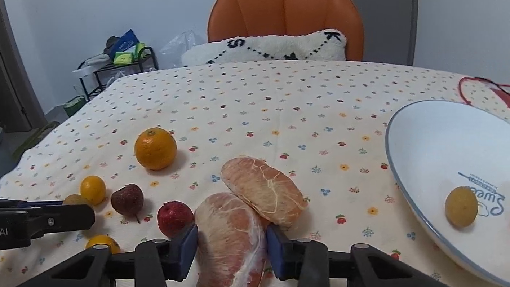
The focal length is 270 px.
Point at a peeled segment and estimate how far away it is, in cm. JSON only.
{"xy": [262, 186], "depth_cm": 17.5}
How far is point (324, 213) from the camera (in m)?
0.178
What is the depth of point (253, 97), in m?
0.331
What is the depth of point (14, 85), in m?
1.943
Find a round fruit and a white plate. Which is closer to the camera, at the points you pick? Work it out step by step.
Round fruit: pixel (156, 149), depth ≈ 22.6 cm
White plate: pixel (440, 145), depth ≈ 19.6 cm
Comparison: 19.6 < 22.6
Closer to the camera: white plate
